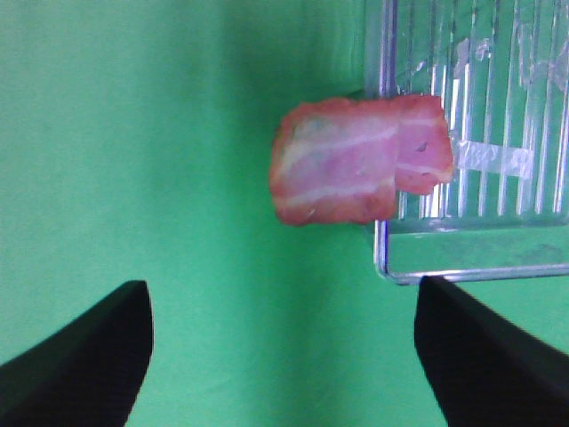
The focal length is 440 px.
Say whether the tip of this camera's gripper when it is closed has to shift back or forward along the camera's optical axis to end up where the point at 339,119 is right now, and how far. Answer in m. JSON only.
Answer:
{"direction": "forward", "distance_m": 0.028}

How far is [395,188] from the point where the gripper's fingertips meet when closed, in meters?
0.075

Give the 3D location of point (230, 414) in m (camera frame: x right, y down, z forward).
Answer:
(-0.028, 0.120, 0.240)

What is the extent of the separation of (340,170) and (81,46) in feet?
0.437

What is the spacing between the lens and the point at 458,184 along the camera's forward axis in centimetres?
23.2

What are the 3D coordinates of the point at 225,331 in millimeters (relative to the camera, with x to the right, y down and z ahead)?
(-30, 72, 231)

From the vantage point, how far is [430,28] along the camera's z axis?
0.217 meters

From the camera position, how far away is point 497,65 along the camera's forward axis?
224 mm

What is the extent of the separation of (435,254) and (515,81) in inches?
3.93

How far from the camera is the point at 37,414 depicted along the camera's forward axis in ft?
0.217

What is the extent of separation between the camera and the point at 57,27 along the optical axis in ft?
0.646

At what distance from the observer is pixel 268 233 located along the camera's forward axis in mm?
225

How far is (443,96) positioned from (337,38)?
61mm

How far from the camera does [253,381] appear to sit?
23.8 cm

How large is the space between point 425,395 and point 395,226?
0.103 meters

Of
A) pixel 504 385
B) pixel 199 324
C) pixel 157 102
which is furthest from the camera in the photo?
pixel 199 324

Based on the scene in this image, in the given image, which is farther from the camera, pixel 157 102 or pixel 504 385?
pixel 157 102

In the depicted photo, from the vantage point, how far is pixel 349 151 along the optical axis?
0.506ft

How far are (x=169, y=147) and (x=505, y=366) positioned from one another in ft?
0.561

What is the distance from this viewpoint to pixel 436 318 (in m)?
0.108

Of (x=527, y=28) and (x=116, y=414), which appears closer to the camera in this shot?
(x=116, y=414)

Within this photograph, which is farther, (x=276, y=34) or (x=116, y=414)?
(x=276, y=34)

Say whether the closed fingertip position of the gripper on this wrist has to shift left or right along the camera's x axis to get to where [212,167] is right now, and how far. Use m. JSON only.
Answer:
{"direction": "left", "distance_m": 0.034}

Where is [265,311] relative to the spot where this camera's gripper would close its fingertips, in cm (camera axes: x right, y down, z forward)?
(-0.9, 3.1, 11.1)

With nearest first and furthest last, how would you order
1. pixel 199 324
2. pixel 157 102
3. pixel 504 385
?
pixel 504 385
pixel 157 102
pixel 199 324

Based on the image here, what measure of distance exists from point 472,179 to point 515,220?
0.115 feet

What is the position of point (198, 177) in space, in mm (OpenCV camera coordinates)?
(-41, -8, 215)
